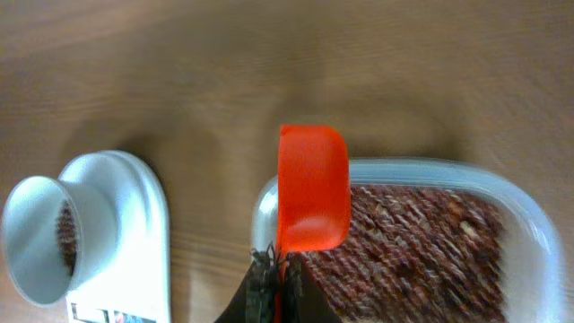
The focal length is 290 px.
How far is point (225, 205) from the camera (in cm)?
29.2
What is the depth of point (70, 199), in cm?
25.5
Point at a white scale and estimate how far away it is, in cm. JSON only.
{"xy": [124, 296], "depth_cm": 31.3}
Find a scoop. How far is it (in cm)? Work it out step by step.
Position in the image: (314, 157)
Edge pixels: (313, 126), (313, 250)
Span in pixels = 250 − 126 = 124 px
True span ≈ 4.7 cm
Depth = focal length × true span ÷ span in pixels = 290 × 4.7 ÷ 124 = 11.0 cm
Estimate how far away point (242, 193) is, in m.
0.28
